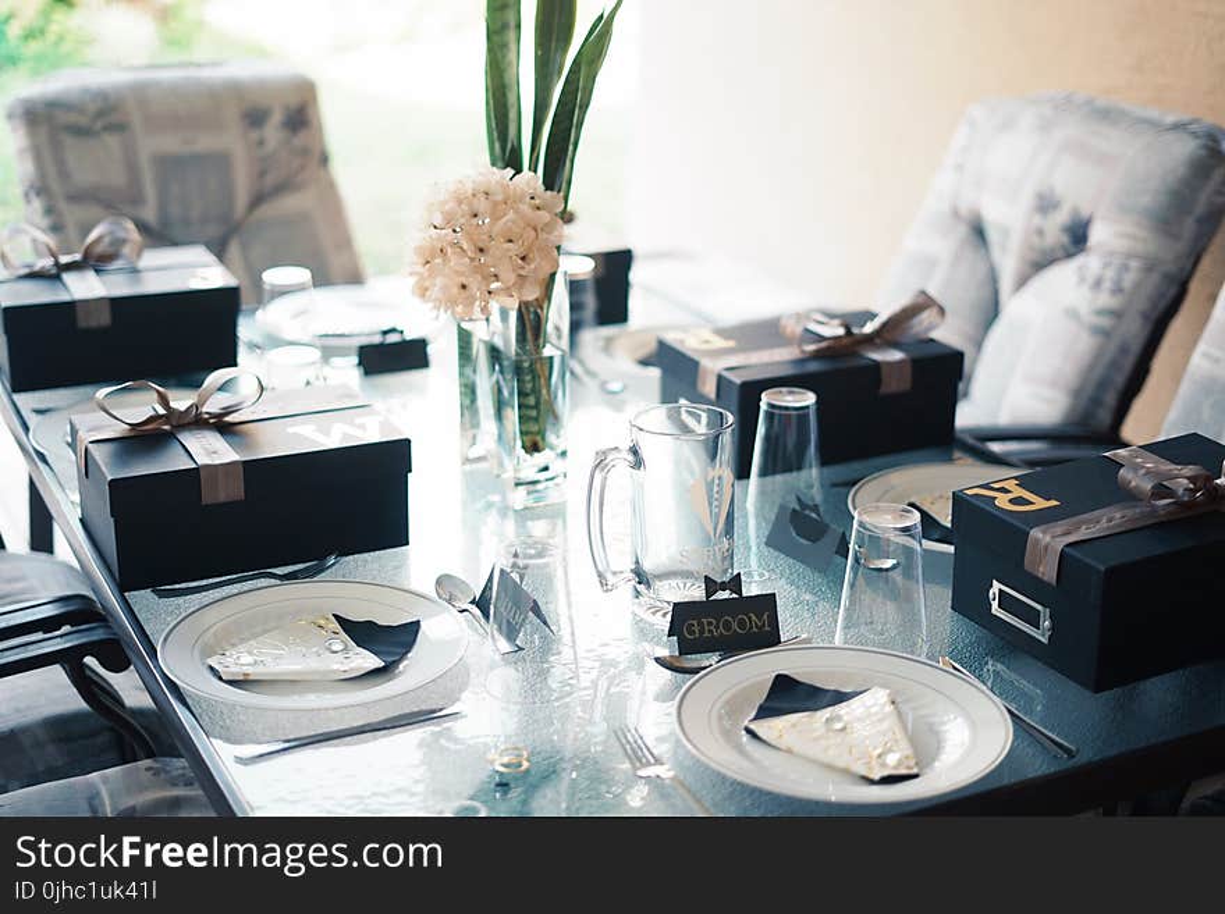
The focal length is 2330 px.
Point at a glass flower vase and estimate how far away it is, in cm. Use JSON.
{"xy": [531, 395], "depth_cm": 220.4}
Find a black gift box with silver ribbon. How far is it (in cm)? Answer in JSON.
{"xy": [240, 480], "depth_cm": 205.8}
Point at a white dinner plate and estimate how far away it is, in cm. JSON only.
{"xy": [916, 690], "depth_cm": 183.1}
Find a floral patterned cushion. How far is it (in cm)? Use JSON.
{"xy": [187, 163], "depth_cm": 330.1}
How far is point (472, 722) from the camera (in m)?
1.828
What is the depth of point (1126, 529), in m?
1.893
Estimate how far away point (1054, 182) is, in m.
2.866
